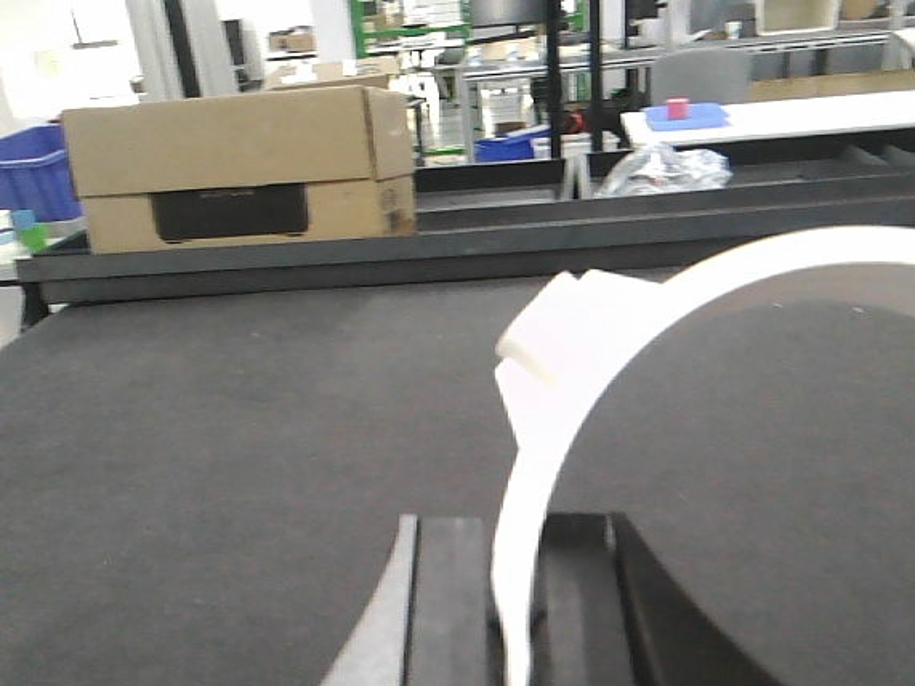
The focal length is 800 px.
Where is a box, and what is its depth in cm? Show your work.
Location: (241, 161)
Endpoints: (73, 184), (412, 157)
Apparent size = √((412 − 73)² + (184 − 157)²) = 340 px
Physical size ≈ 48.4 cm
Distance from the camera = focal length × physical size / apparent size = 800 × 48.4 / 340 = 113.9 cm
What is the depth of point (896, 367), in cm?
82.0
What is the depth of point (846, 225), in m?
1.057
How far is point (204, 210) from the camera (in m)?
1.163
